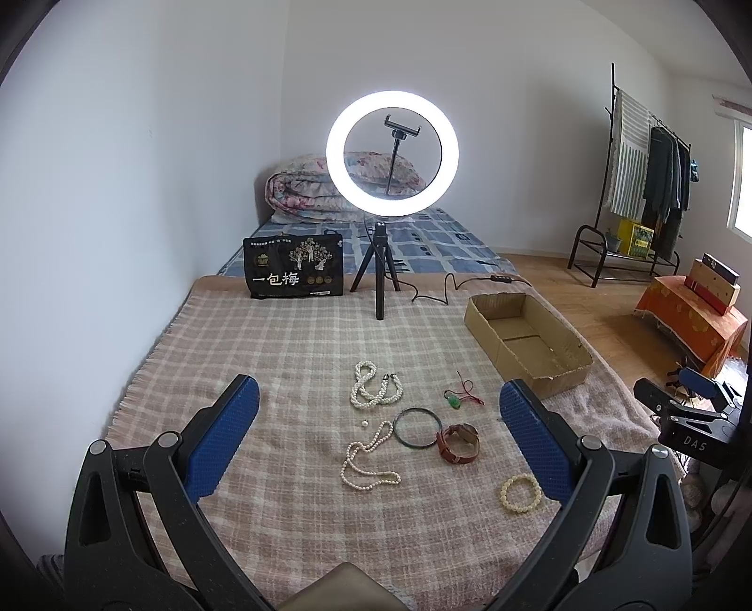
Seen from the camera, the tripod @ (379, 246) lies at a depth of 0.62 m.
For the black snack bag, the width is 0.14 m.
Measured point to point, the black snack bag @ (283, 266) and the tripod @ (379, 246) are 0.23 m apart.
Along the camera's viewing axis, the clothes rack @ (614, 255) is 1.59 m out.
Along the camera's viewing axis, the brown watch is 0.36 m out.
